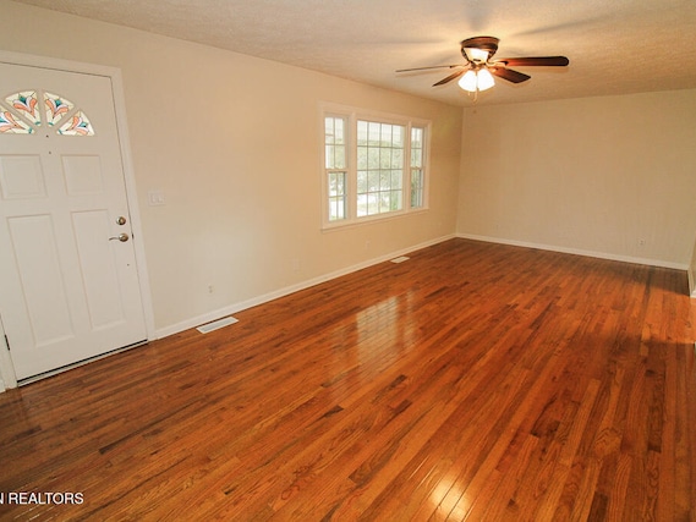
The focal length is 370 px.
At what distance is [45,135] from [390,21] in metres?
2.55

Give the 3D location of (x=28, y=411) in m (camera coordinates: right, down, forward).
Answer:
(-2.07, 0.98, 2.48)

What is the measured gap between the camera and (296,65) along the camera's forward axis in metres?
4.01

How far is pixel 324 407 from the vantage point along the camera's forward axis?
244cm

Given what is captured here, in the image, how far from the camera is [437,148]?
658cm

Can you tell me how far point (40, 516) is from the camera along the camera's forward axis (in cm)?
174

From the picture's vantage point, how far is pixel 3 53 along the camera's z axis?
95.6 inches

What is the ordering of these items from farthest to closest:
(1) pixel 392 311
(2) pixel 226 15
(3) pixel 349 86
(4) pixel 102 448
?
(3) pixel 349 86
(1) pixel 392 311
(2) pixel 226 15
(4) pixel 102 448

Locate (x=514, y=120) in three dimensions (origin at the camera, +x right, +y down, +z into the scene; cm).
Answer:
(298, -252, 649)

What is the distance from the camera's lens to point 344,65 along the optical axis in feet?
13.0

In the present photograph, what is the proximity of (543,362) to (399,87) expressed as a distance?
398cm

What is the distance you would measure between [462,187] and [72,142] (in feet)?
20.9

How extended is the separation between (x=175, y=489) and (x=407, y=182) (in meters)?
5.18

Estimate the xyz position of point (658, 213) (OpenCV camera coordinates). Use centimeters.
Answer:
(470, -72, 540)

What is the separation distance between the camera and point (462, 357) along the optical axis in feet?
9.86

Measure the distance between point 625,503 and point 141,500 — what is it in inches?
90.5

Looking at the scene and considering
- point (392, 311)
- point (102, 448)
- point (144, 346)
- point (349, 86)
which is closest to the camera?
point (102, 448)

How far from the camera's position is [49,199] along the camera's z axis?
2.73 m

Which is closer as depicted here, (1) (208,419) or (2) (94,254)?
(1) (208,419)

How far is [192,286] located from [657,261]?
658cm

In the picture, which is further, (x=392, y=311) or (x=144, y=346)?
(x=392, y=311)

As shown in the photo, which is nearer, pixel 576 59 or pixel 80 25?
pixel 80 25

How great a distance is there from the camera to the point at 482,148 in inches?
274
